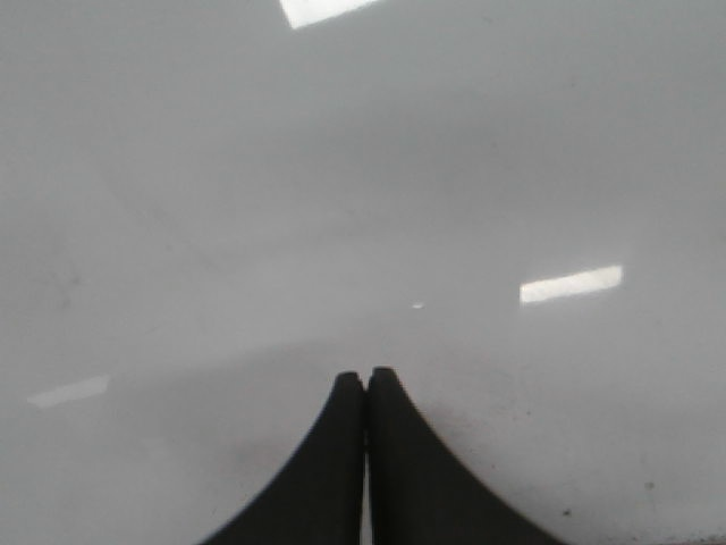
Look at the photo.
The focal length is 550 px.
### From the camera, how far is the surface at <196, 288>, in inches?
7.1

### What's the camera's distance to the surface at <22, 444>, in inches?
7.6

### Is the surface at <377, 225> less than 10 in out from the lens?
yep

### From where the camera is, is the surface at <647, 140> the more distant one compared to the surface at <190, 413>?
nope

